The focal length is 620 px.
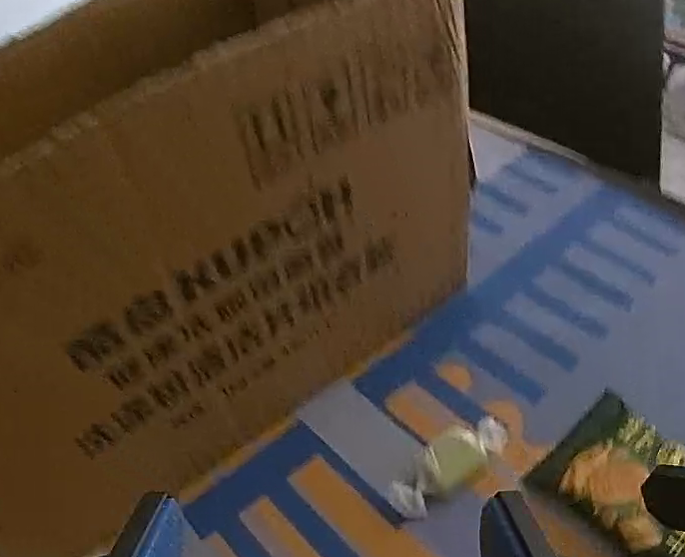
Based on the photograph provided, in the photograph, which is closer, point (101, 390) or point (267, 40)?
point (267, 40)

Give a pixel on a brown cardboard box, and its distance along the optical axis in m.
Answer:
(140, 267), 0.165 m

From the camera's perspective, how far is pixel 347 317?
23.7cm

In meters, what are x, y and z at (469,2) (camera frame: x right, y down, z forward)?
(0.156, -0.344, 0.696)

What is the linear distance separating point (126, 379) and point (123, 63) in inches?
6.52

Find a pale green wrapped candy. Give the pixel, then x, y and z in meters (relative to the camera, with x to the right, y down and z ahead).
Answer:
(454, 466), at (0.040, 0.066, 0.208)

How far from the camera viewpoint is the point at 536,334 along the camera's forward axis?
10.18 inches

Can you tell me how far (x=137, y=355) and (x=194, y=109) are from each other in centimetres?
7.7

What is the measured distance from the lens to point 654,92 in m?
0.593

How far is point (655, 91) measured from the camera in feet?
1.942

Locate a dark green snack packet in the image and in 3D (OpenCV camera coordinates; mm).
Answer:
[619,486], at (97, 70, 189)

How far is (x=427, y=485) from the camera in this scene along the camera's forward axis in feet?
0.681

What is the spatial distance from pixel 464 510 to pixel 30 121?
24.9 cm

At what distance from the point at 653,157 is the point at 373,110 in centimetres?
56.9

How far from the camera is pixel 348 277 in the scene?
224 mm

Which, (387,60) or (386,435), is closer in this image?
(387,60)

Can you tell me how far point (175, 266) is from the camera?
17.2 cm

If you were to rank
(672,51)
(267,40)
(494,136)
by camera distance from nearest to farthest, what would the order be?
(267,40) < (494,136) < (672,51)

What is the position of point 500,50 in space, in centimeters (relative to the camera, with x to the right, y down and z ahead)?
(19.2, -28.2, 69.9)

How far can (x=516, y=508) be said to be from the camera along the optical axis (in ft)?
0.324
